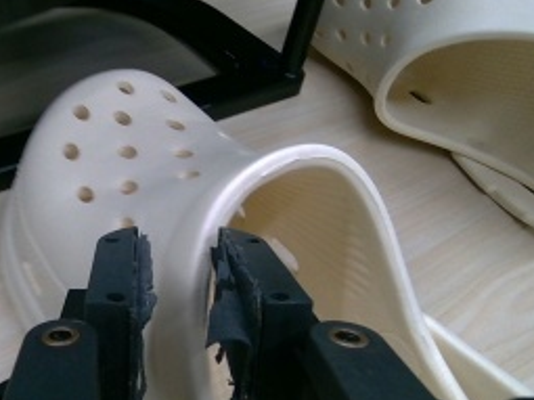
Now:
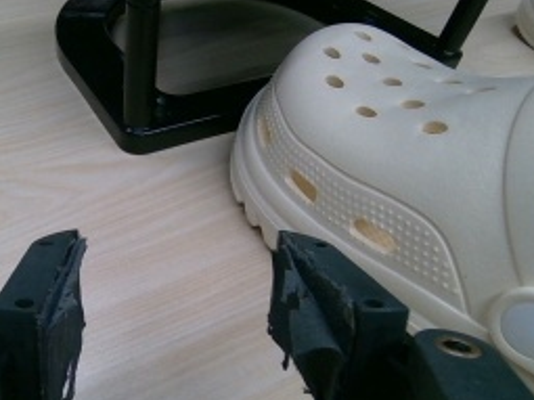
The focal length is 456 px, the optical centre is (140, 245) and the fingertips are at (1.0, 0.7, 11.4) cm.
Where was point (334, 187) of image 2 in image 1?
[49, 282]
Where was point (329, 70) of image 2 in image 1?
[72, 136]
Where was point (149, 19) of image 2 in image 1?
out of view
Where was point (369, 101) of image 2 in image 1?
[94, 179]
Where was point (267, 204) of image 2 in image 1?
[13, 287]
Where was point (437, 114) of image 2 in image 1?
[135, 208]
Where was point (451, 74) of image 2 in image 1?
[194, 140]
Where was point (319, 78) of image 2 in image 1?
[58, 147]
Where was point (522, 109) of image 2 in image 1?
[186, 216]
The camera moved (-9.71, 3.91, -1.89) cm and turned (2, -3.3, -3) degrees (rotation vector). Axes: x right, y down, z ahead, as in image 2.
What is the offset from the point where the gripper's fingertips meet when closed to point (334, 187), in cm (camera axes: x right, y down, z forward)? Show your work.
In image 1: (49, 282)
Lens distortion: small
Without the rotation = (49, 282) rotated by (-2, 3.3, 3) degrees = (74, 294)
Disparity in x = 74 - 334 = -260 px
Pixels from centre = 74 - 140 = -66 px
Depth = (focal length · move right - pixels from centre · move ahead) / disparity = (456 · (-9.71) - (-66) · (-1.89)) / (-260) = (-4427.76 - 124.74) / (-260) = -4552.5 / (-260) = 17.5 cm
Right of the camera = (x - centre x) · depth / focal length = (334 - 140) · 17.5 / 456 = 7.4 cm
Down from the camera = (y - centre y) · depth / focal length = (187 - 245) · 17.5 / 456 = -2.2 cm
From the fingertips = (right, down, depth) - fingertips = (7.4, -2.2, 17.5) - (1.0, 0.7, 11.4) = (6.4, -2.9, 6.1) cm
Between the fingers? no
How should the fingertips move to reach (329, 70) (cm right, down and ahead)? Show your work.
In image 1: (72, 136)
Lens distortion: small
Without the rotation = (72, 136) rotated by (-2, 3.3, 3) degrees = (104, 151)
Disparity in x = 104 - 329 = -225 px
Pixels from centre = 104 - 140 = -36 px
Depth = (focal length · move right - pixels from centre · move ahead) / disparity = (456 · (-9.71) - (-36) · (-1.89)) / (-225) = (-4427.76 - 68.04) / (-225) = -4495.8 / (-225) = 20.0 cm
Right of the camera ≈ 8.4 cm
Down from the camera ≈ -7.8 cm
From the fingertips = (right, down, depth) - fingertips = (8.4, -7.8, 20.0) - (1.0, 0.7, 11.4) = (7.4, -8.5, 8.6) cm
Between the fingers? no
